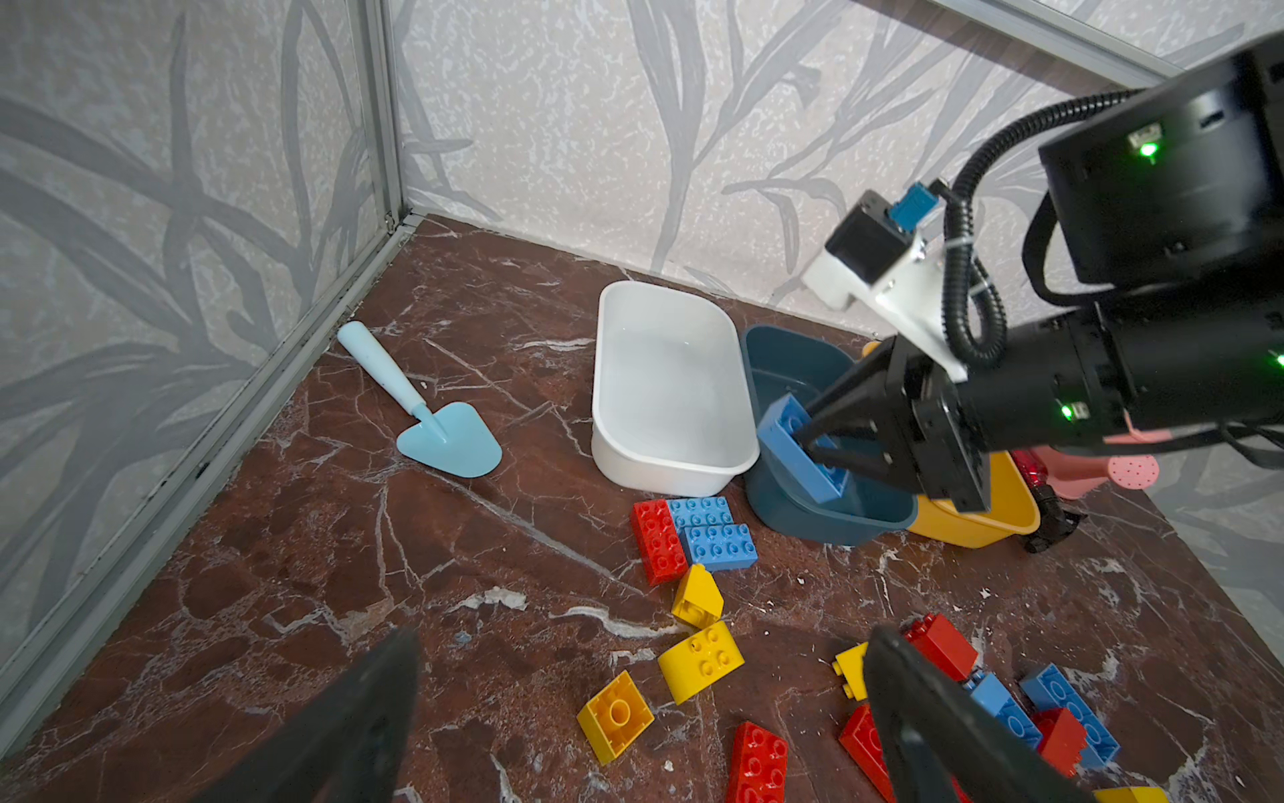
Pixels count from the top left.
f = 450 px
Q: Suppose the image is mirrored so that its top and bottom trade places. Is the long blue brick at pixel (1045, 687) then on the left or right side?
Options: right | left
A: right
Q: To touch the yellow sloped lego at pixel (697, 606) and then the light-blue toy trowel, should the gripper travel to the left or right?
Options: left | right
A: left
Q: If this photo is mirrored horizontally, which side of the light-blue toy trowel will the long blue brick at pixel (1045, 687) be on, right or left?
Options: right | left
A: left
